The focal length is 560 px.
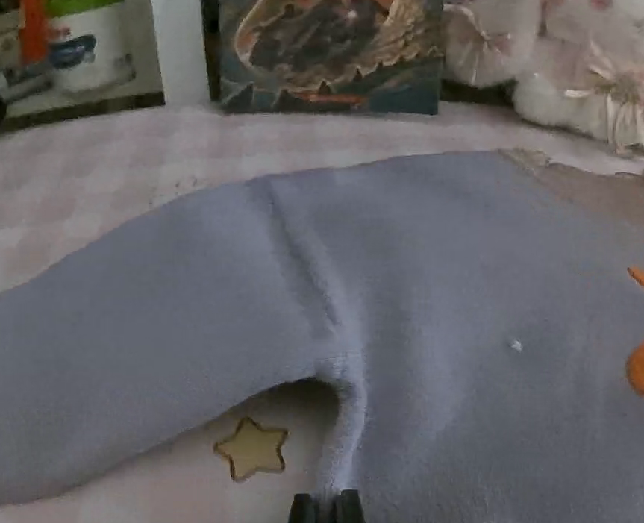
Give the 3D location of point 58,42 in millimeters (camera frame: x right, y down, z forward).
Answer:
(-239, -214, 451)

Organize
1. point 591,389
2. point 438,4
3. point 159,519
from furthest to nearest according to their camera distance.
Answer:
1. point 438,4
2. point 591,389
3. point 159,519

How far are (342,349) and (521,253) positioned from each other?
104 mm

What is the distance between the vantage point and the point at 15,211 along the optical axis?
318 mm

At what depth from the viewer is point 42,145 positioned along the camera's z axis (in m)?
0.40

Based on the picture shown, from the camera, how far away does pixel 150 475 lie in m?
0.17

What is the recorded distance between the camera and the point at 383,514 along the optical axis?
14.5 cm

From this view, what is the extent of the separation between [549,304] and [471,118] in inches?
9.44

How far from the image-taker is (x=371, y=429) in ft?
0.56

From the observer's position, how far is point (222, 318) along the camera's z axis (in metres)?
0.20

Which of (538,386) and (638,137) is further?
(638,137)

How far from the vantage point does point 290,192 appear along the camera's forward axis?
0.27 metres

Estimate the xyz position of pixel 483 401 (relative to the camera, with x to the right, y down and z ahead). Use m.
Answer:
(0.054, 0.046, 0.177)

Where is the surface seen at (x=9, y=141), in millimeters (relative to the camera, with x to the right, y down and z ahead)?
(-266, -115, 422)

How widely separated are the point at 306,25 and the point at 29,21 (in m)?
0.24

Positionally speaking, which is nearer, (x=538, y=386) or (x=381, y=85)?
(x=538, y=386)

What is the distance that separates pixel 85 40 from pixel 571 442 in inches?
19.48

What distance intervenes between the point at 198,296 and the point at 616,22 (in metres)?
0.35

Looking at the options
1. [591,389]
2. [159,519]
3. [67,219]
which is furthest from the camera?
[67,219]

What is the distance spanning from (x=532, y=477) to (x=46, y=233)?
277mm

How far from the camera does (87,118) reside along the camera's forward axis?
1.434 feet

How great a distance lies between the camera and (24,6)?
39.7cm

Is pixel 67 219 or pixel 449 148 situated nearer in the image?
pixel 67 219
